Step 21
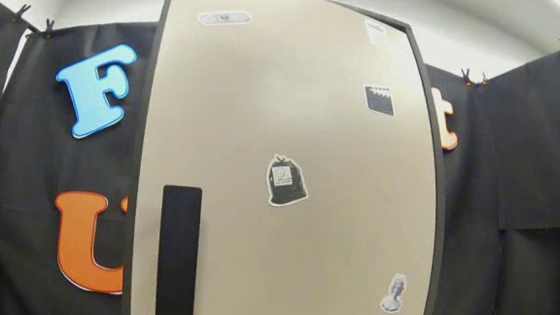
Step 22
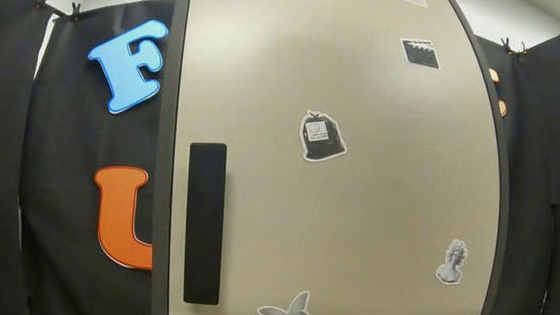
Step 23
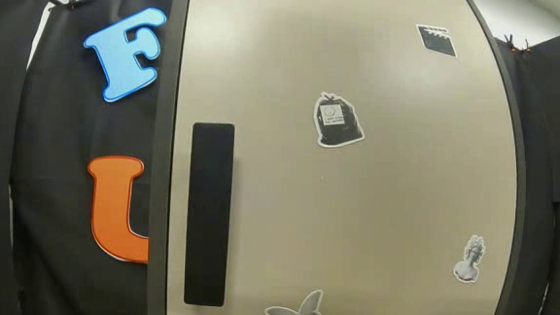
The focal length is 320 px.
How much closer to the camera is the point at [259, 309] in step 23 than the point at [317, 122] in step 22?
0.060 meters
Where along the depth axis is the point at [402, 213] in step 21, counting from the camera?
0.330 meters
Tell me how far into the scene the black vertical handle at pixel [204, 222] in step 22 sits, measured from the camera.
0.250 meters
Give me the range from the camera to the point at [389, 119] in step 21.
0.359 meters
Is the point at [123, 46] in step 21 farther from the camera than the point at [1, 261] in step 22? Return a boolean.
True
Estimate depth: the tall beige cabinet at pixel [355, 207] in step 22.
0.262 meters
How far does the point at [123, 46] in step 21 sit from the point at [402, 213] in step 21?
0.979 meters
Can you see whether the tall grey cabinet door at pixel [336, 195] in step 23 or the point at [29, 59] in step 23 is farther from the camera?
The point at [29, 59] in step 23
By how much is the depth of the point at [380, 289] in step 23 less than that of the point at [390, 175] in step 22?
0.043 meters
